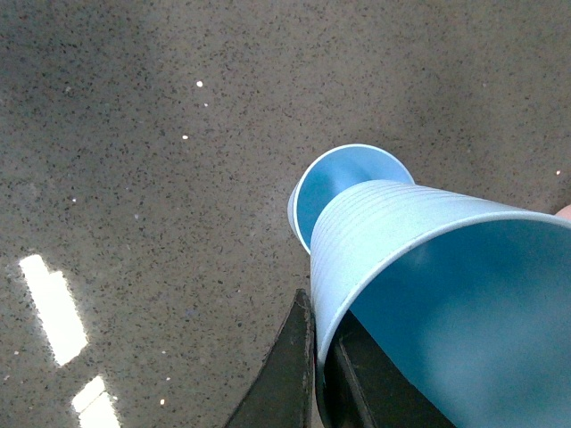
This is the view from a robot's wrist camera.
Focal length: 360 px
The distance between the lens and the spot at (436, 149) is 12 in.
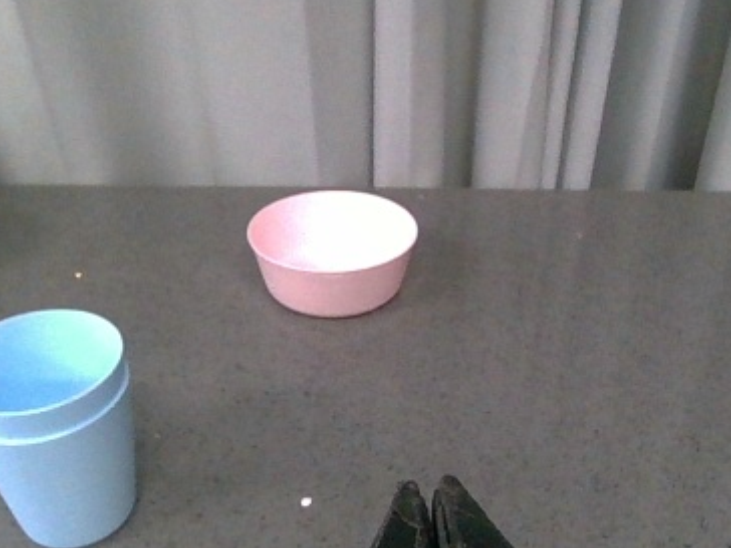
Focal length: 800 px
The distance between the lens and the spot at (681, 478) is 17 in.
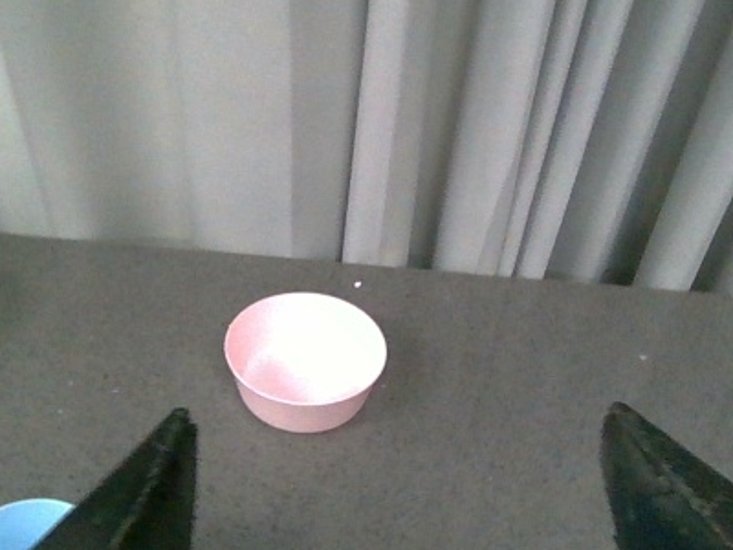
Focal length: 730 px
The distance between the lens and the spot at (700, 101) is 25 in.
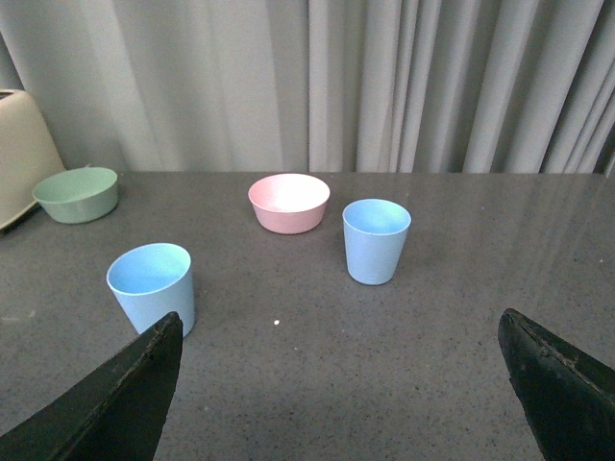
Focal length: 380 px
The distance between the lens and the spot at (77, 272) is 19 in.
